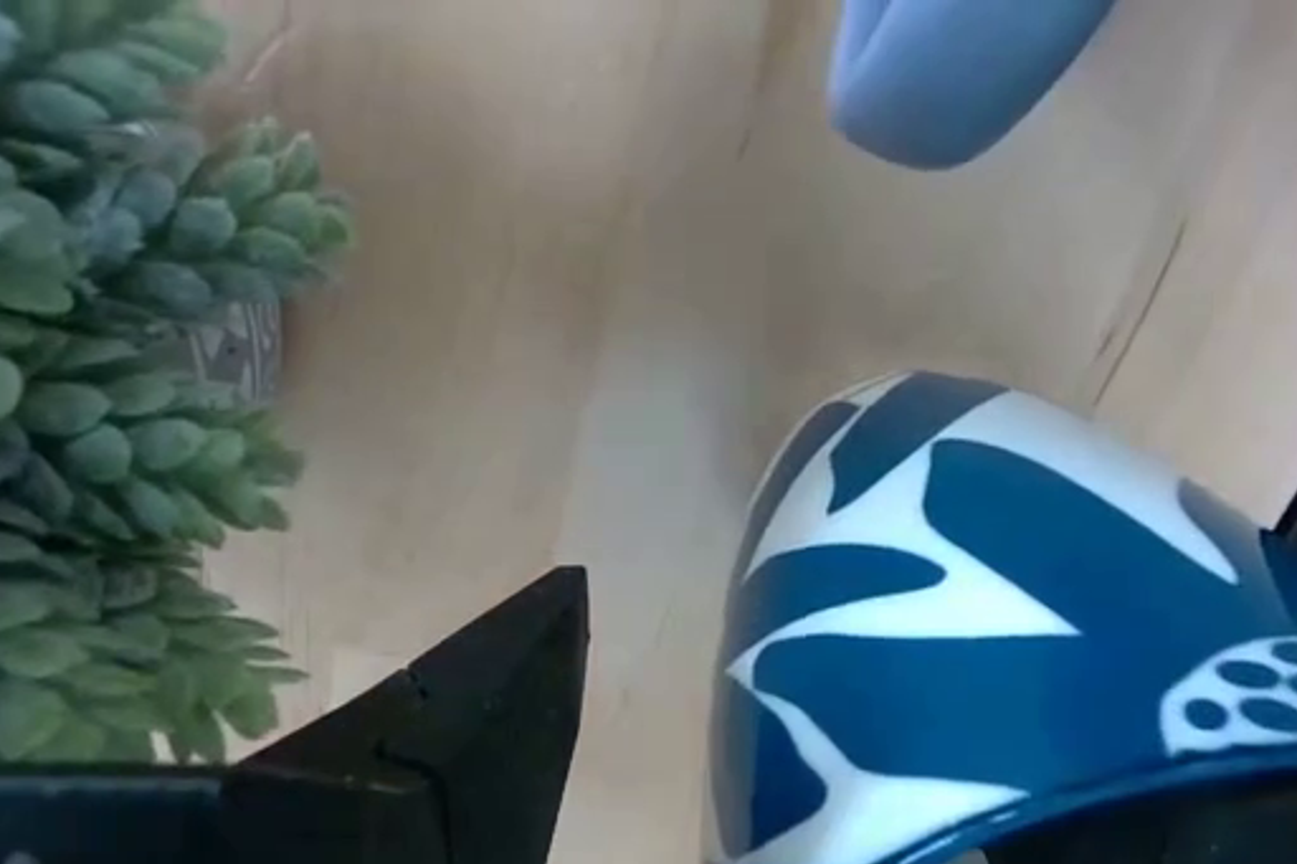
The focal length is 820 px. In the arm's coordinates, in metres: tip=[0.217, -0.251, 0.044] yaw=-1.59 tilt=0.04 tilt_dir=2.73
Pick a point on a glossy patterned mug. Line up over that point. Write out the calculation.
Glossy patterned mug: at (1017, 632)
Spot straight below the gripper: (746, 453)
Gap right in the image ~ 0.019 m
Gap up in the image ~ 0.018 m, ignoring height (the point only appears below the landing spot because of the viewpoint)
Image right, in the arm's axes = (cos(yaw), sin(yaw)) = (cos(-1.59), sin(-1.59)) = (-0.019, -1.000)
Image up, in the arm's axes = (-sin(yaw), cos(yaw)) = (1.000, -0.019)
Move = gap right * image right + gap up * image up = 0.019 * (-0.019, -1.000) + 0.018 * (1.000, -0.019) = (0.018, -0.019) m
New position = tip + move = (0.217, -0.251) + (0.018, -0.019) = (0.235, -0.270) m
Distance to move = sqrt(0.018**2 + (-0.019)**2) = 0.026 m
Lined up before the move (within 0.02 m)? 0.026 >= 0.02, so no
